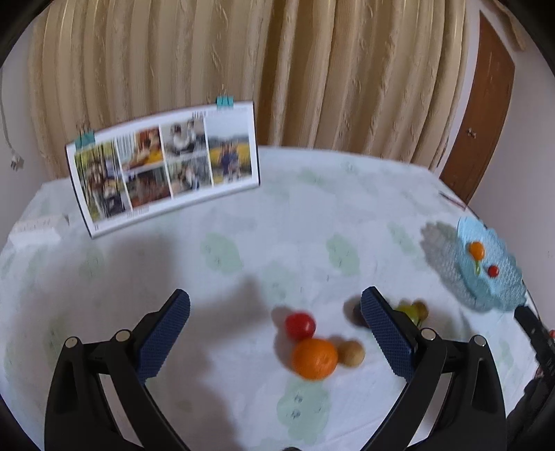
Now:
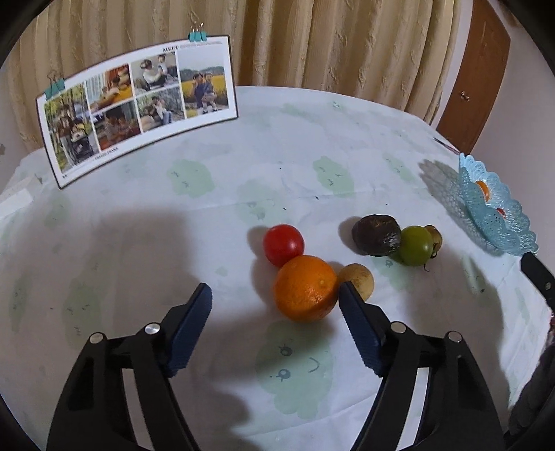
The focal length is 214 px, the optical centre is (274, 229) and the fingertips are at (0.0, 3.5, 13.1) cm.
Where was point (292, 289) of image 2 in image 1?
[305, 361]
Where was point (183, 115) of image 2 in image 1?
[210, 182]
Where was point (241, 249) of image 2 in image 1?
[266, 324]
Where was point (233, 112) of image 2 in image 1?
[256, 180]
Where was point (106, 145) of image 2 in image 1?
[137, 203]
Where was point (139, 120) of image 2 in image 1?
[170, 185]
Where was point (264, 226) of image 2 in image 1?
[285, 306]
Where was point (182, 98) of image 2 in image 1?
[209, 167]
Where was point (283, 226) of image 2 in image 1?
[300, 313]
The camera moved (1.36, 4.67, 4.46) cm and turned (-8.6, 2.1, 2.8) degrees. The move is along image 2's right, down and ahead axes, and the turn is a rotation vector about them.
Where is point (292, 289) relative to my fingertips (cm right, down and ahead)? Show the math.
Match in image 1: (305, 361)
Lens distortion: too large to triangulate
Estimated depth ≈ 10.9 cm
Right of the camera = (x - centre x) · depth / focal length = (292 - 274) · 10.9 / 214 = 0.9 cm
Down from the camera = (y - centre y) · depth / focal length = (289 - 229) · 10.9 / 214 = 3.1 cm
From the fingertips = (right, down, depth) - fingertips = (0.9, 3.1, 10.9) - (0.0, 3.5, 13.1) = (0.9, -0.4, -2.2) cm
If I closed now, would that point be between the fingertips? yes
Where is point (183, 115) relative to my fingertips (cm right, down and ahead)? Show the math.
Match in image 1: (210, 182)
Lens distortion: too large to triangulate
Estimated depth ≈ 24.5 cm
Right of the camera ≈ -12.6 cm
Down from the camera ≈ -15.6 cm
From the fingertips = (right, down, depth) - fingertips = (-12.6, -15.6, 24.5) - (0.0, 3.5, 13.1) = (-12.6, -19.1, 11.4) cm
If I closed now, would that point be between the fingertips? no
